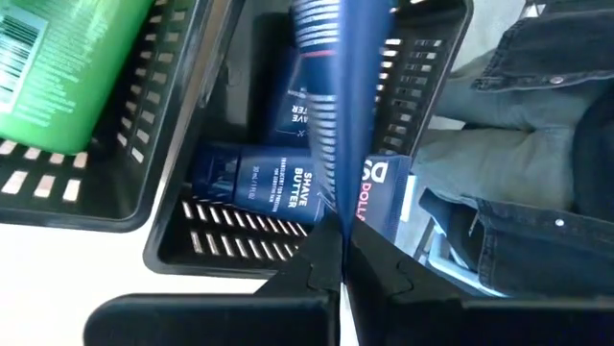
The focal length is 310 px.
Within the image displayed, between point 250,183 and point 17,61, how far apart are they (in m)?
0.10

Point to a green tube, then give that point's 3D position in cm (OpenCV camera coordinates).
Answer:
(58,66), at (-8.3, -3.6, 10.2)

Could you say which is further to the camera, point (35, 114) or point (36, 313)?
point (36, 313)

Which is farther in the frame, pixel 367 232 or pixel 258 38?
pixel 258 38

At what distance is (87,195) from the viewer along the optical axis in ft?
0.36

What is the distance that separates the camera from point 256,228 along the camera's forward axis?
0.566 feet

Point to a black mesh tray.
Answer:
(436,58)

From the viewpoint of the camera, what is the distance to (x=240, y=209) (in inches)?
6.53

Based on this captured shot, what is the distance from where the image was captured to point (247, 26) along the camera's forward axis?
0.16 metres

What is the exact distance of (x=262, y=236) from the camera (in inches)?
6.73

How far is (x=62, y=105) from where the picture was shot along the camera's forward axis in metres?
0.11

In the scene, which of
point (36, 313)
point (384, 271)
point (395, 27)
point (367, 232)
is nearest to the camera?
point (384, 271)

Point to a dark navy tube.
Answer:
(335, 106)

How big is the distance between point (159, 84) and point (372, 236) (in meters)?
0.09

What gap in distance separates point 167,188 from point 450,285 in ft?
0.32

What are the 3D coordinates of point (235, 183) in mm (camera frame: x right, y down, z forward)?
(-37, 4, 156)

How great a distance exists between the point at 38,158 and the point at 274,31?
4.76 inches

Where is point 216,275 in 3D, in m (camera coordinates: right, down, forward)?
(-0.043, 0.047, 0.145)

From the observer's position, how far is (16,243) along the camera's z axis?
0.440ft

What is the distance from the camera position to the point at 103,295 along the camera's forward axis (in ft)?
0.53
